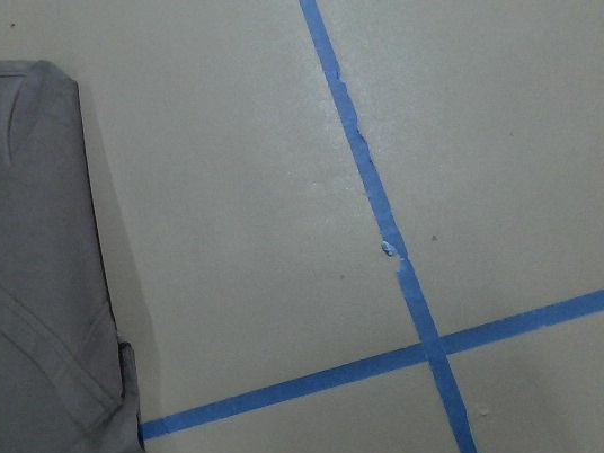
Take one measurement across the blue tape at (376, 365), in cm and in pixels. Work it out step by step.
Real span ≈ 16.2 cm
Opposite edges: (141, 431), (422, 352)
Apparent span = sqrt((422 - 141)^2 + (431 - 352)^2) = 292 px
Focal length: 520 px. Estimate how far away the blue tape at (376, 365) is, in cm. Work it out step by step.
Distance = focal length * real span / apparent span = 520 * 16.2 / 292 = 28.8 cm
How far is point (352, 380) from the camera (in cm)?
28.0
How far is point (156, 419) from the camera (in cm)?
29.8
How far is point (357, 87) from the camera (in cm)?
32.3
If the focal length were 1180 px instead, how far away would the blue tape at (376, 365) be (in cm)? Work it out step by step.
Distance = focal length * real span / apparent span = 1180 * 16.2 / 292 = 65.5 cm
